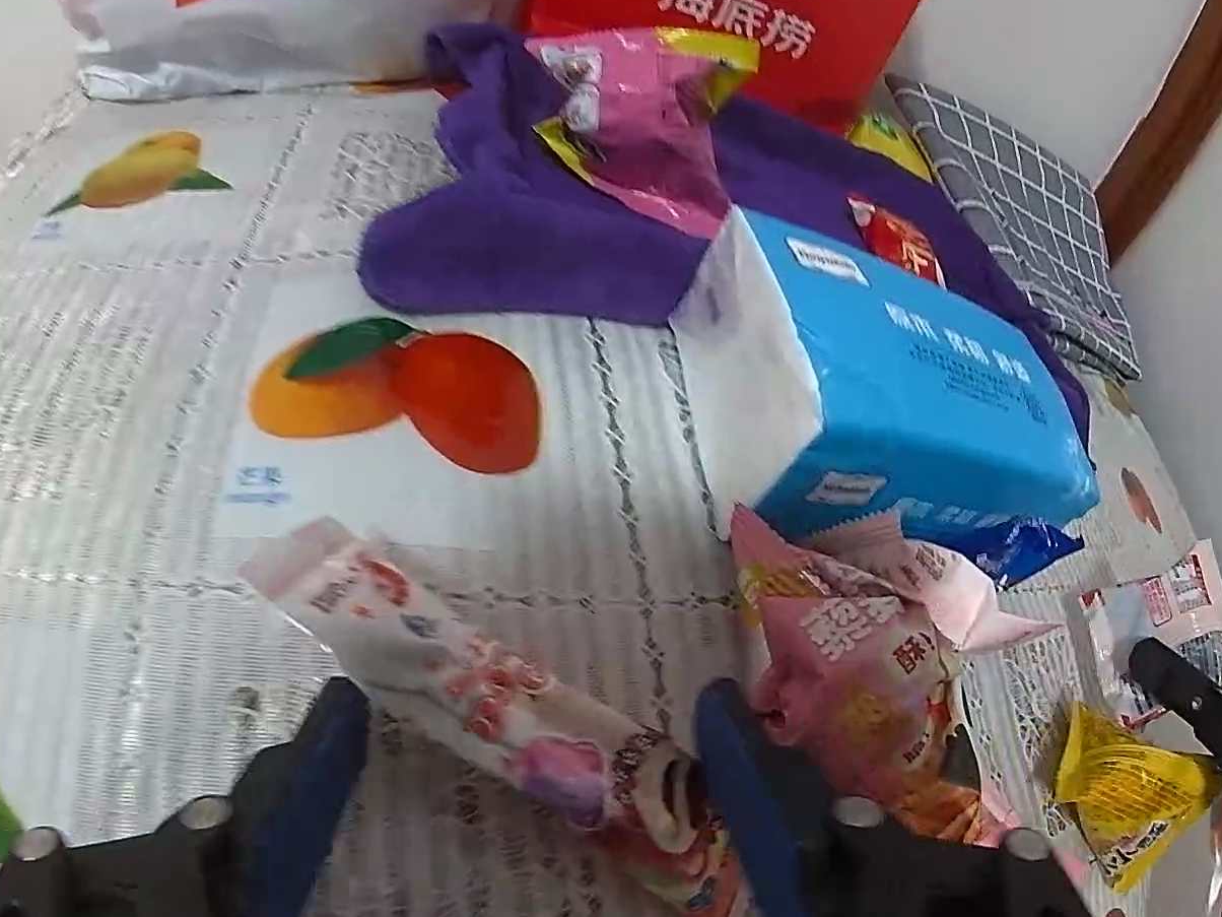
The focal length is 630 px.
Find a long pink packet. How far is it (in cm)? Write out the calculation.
Pixel: (519, 723)
Edge pixels: (476, 766), (544, 670)
Apparent size = √((544 − 476)² + (766 − 670)²) = 118 px
True size ≈ 2.1 cm
Depth = focal length × true size / apparent size = 630 × 2.1 / 118 = 11.2 cm
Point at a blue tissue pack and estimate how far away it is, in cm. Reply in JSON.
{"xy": [845, 389], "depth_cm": 13.1}
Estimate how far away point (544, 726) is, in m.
0.106
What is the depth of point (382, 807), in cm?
11.5
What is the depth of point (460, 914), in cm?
10.7
